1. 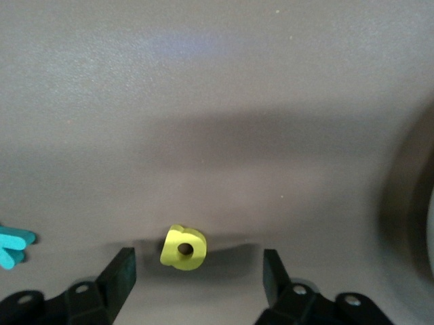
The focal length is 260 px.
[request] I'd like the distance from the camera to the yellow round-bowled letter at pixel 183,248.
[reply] 0.160 meters
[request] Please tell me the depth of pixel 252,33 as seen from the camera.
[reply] 0.134 meters
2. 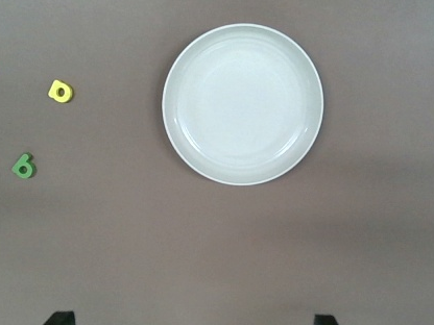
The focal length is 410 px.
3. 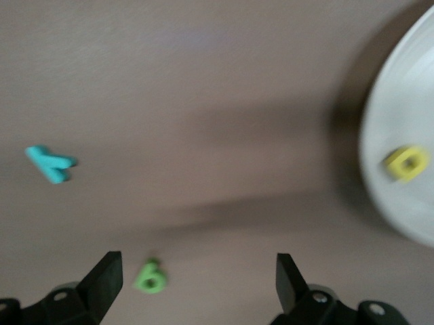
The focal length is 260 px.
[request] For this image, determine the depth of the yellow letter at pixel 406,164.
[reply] 0.203 meters
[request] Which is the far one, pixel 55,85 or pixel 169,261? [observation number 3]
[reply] pixel 169,261
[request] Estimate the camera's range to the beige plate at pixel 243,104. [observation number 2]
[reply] 0.518 meters
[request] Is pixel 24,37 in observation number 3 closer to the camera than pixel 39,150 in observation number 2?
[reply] yep
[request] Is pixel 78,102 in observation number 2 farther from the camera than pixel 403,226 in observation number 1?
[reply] yep
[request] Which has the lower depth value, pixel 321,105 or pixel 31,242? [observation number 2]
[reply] pixel 321,105
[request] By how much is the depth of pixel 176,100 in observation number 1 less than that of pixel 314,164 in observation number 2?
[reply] 0.401 meters
